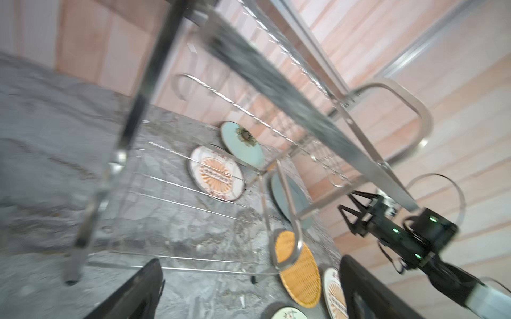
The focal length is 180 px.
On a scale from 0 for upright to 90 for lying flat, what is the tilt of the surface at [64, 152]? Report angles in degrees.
90
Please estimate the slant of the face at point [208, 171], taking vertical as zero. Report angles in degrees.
89
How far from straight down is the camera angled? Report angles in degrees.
61
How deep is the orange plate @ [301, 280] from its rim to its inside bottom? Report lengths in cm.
1.2
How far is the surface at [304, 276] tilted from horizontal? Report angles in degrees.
6
